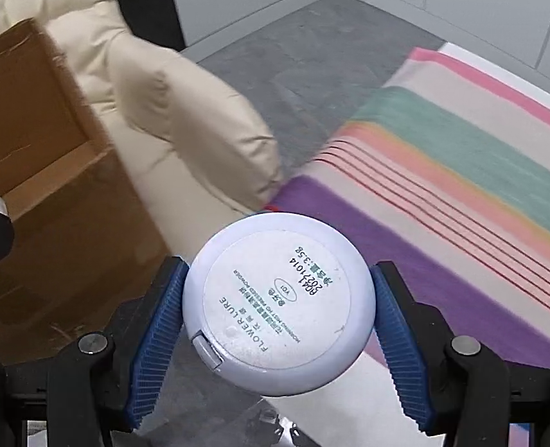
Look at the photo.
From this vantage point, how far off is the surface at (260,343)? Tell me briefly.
Somewhere near 102 millimetres.
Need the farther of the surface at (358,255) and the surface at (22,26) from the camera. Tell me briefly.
Looks like the surface at (22,26).
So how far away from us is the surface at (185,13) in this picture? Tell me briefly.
About 1103 millimetres.
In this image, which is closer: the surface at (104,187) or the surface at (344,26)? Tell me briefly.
Looks like the surface at (104,187).
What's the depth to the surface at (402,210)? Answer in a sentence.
I'd estimate 389 millimetres.
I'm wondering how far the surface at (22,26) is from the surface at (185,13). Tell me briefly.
Somewhere around 871 millimetres.
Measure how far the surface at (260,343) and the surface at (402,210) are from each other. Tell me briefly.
Looks like 319 millimetres.
